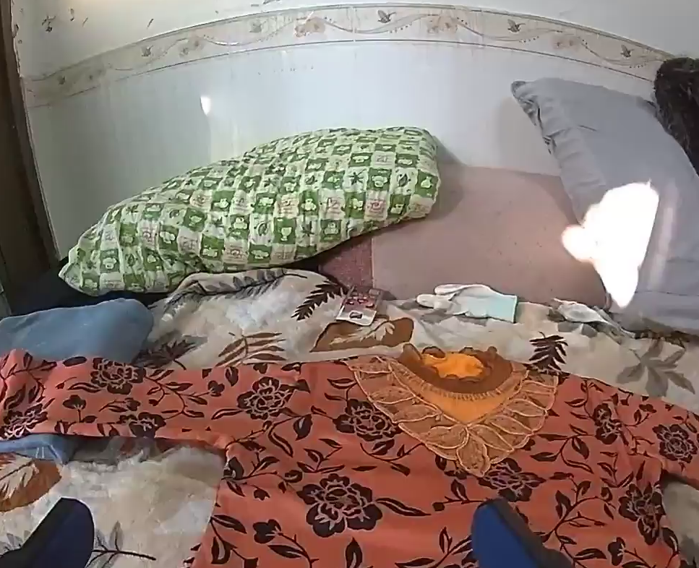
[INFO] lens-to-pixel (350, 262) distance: 80.4cm
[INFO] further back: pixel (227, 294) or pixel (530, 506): Pixel (227, 294)
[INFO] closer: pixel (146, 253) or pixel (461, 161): Pixel (146, 253)
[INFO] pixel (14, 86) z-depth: 89.8cm
